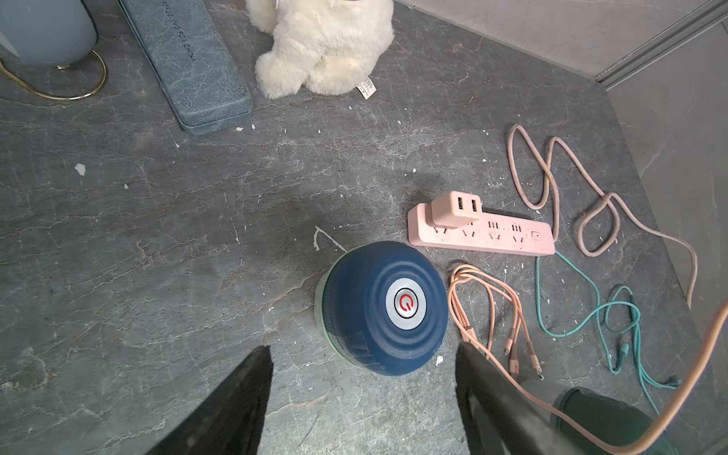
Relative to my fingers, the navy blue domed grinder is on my right.
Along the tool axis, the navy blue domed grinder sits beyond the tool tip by 0.052 m.
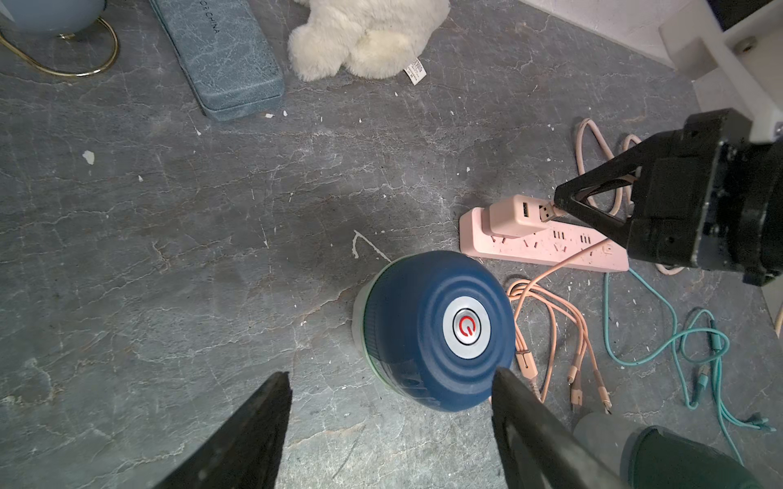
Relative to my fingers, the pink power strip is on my right.
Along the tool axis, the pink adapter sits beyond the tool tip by 0.162 m.
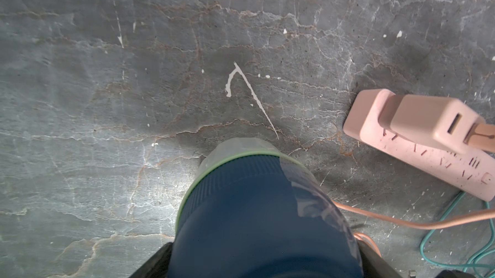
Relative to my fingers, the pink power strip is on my right.
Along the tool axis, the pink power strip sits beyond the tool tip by 0.110 m.
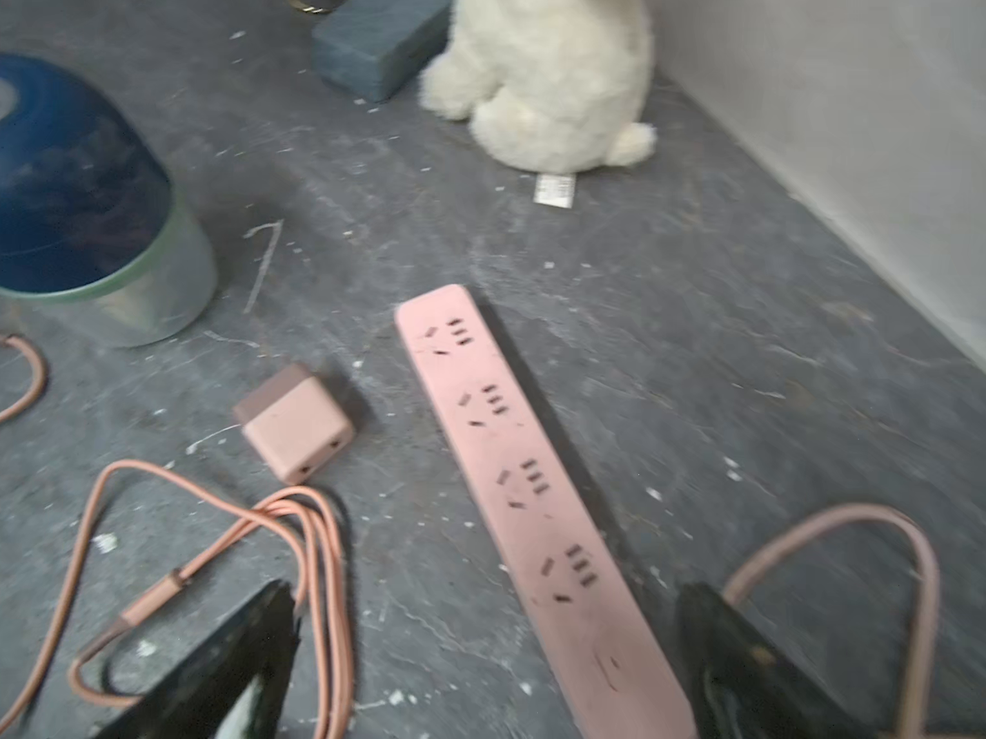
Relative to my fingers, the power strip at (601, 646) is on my right.
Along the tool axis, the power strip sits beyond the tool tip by 0.056 m.
